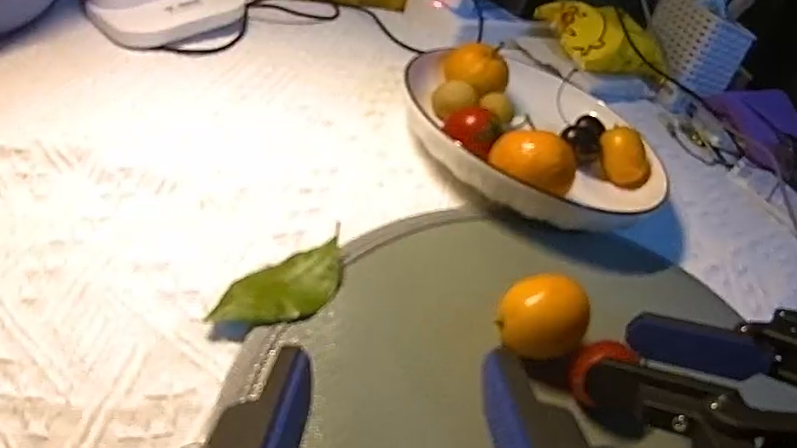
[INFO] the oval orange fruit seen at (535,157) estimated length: 41 millimeters
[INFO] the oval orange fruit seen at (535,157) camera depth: 236 millimeters
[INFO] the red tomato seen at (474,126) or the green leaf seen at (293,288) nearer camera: The green leaf
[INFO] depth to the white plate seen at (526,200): 240 millimeters
